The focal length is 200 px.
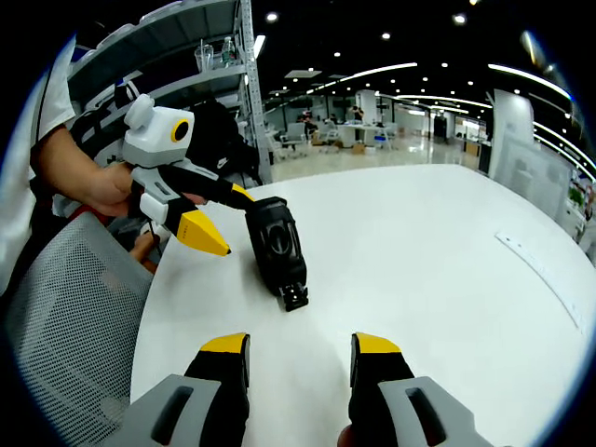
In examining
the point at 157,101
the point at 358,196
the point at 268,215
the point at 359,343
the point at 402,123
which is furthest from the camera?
the point at 402,123

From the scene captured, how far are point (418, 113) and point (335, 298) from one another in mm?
6406

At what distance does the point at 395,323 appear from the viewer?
6.32 inches

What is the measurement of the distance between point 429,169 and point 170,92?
117.2cm

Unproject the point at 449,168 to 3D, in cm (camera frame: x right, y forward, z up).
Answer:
(62.0, 61.6, 28.7)

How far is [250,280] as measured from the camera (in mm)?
235

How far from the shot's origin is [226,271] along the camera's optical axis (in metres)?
0.25

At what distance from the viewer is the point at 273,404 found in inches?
4.33

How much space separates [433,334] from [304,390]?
12.7 cm

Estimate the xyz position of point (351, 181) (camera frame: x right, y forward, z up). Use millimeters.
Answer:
(137, 506, 150)

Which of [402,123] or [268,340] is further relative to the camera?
[402,123]

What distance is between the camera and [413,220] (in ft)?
1.02

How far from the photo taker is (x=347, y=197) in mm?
413

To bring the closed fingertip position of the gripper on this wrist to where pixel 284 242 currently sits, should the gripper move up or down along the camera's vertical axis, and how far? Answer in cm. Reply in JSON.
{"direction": "up", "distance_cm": 5.6}

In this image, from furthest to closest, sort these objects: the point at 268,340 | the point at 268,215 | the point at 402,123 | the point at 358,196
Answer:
1. the point at 402,123
2. the point at 358,196
3. the point at 268,215
4. the point at 268,340

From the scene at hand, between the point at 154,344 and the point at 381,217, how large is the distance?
38.8 cm

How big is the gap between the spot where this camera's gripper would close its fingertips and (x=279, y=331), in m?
0.06

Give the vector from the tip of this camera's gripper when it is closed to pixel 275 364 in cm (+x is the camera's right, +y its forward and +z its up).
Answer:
(-2.6, 1.6, -4.7)

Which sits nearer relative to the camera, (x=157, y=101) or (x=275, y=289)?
(x=275, y=289)

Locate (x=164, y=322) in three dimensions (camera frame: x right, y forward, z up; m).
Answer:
(-0.163, 0.178, -0.103)

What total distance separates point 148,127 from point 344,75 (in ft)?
20.69

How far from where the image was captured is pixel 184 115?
152 mm

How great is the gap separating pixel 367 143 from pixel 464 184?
4383 millimetres

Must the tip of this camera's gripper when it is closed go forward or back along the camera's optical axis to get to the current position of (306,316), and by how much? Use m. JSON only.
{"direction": "forward", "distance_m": 0.058}

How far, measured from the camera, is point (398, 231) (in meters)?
0.29

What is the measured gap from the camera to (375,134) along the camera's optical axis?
412.8cm

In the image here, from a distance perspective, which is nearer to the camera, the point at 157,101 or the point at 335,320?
the point at 335,320
